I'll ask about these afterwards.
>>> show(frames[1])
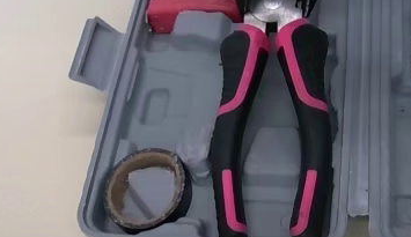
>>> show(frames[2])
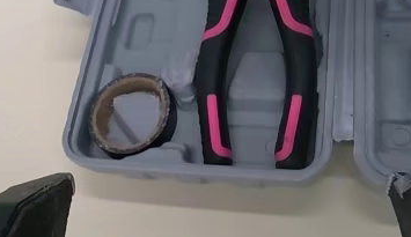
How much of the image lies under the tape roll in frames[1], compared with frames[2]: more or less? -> Less.
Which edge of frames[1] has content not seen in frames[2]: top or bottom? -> Top.
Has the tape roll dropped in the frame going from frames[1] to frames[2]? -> No.
